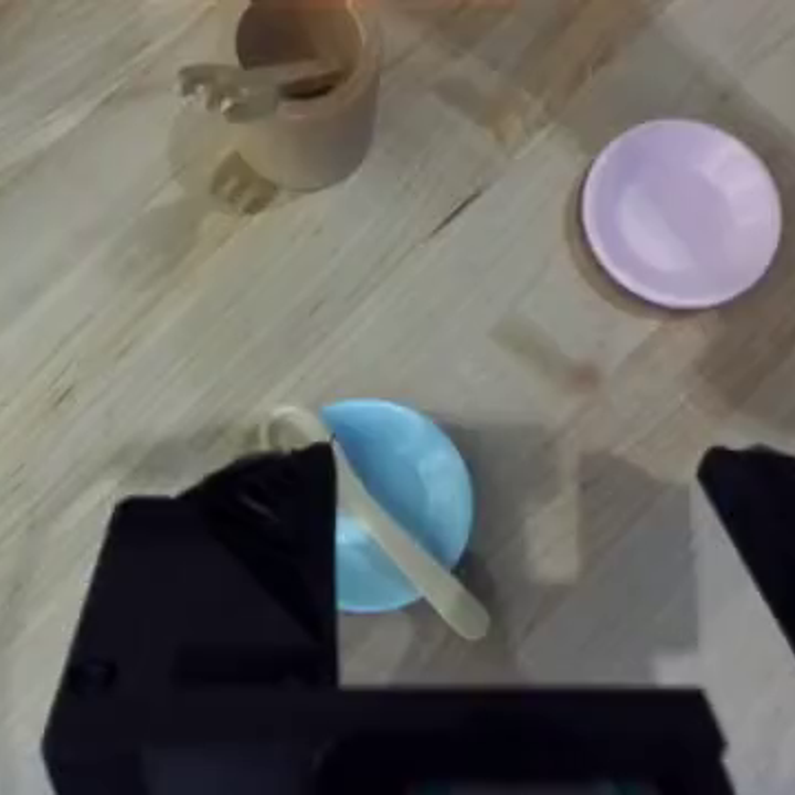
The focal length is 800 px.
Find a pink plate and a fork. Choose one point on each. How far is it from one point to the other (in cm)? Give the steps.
Pink plate: pixel (679, 215), depth: about 32.8 cm
Fork: pixel (228, 89), depth: about 27.7 cm
Difference in the image plane: about 18.0 cm
Depth difference = 32.8 - 27.7 = 5.1 cm
Total distance = sqrt(difference in the image plane^2 + depth difference^2) = sqrt(18.0^2 + 5.1^2) = 18.7 cm
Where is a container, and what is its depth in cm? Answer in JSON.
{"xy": [310, 111], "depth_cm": 27.6}
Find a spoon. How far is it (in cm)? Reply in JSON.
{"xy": [385, 537], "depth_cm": 28.9}
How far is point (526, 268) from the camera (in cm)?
32.8
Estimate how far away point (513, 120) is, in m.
0.339
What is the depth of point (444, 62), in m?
0.343
